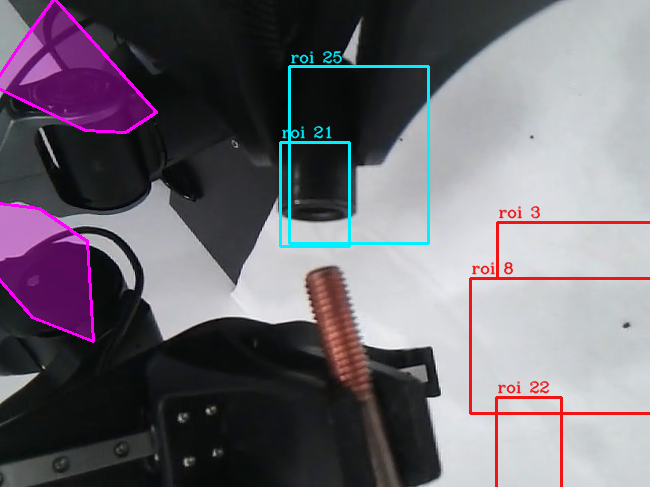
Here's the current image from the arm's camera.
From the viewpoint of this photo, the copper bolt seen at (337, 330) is 5.1 inches away.
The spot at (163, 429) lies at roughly 5.5 inches from the camera.
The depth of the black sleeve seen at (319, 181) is 4.0 inches.
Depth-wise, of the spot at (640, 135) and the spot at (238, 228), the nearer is the spot at (640, 135).
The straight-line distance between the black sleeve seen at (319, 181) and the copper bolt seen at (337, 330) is 1.8 inches.
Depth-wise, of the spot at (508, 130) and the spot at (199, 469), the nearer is the spot at (199, 469).
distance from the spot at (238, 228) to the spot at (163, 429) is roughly 18.0 inches
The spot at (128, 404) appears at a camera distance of 5.7 inches.
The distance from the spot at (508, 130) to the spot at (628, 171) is 2.4 inches.
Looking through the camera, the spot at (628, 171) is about 9.3 inches away.
